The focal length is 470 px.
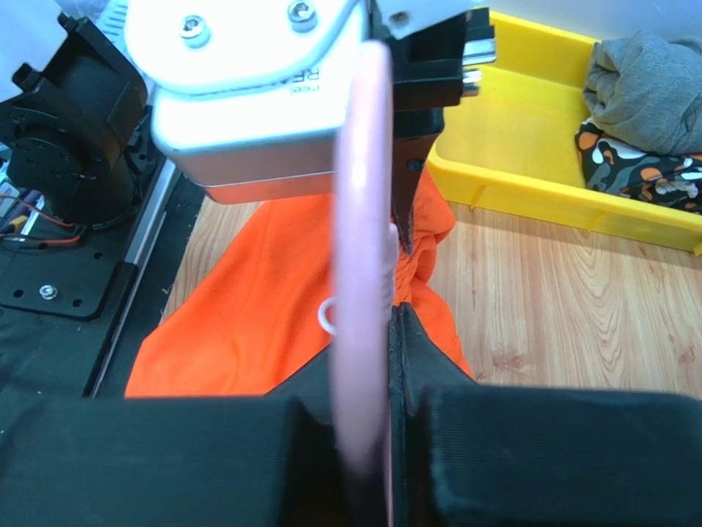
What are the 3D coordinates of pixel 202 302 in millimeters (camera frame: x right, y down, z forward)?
(-110, 29, 358)

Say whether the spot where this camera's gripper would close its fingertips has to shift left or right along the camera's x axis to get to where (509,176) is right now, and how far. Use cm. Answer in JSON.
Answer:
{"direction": "right", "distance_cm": 13.1}

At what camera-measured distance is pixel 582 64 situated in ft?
1.792

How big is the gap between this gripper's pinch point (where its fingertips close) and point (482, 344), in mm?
274

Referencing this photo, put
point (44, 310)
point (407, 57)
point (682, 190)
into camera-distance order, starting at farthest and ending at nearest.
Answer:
1. point (682, 190)
2. point (44, 310)
3. point (407, 57)

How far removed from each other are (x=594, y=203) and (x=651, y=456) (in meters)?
0.437

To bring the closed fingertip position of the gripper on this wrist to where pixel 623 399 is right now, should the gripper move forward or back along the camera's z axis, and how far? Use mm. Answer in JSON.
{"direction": "back", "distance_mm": 116}

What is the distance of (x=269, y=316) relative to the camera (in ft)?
1.165

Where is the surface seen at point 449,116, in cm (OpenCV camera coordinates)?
(11.1, -16.4, 51.9)

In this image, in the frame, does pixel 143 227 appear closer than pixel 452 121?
Yes

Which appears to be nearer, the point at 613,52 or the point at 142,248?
the point at 142,248

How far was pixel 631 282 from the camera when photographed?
45.2 cm

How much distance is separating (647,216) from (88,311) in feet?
1.568

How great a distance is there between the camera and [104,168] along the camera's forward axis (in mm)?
314

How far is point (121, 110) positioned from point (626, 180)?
17.26 inches

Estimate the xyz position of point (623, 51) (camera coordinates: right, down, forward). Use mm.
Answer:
(270, -210, 446)

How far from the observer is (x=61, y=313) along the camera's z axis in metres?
0.353

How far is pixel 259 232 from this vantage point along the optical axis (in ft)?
1.255

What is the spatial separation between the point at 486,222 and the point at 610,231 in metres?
0.134

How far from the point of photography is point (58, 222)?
38.1cm

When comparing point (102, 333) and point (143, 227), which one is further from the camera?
point (143, 227)

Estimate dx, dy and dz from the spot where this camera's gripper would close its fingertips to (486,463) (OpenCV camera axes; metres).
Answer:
(0.001, -0.002, -0.116)

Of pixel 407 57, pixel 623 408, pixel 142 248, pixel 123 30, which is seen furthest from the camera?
pixel 123 30

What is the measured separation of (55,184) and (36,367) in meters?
0.127

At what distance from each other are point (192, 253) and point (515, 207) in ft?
0.988

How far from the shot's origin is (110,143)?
11.90 inches

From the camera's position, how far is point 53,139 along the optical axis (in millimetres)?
285
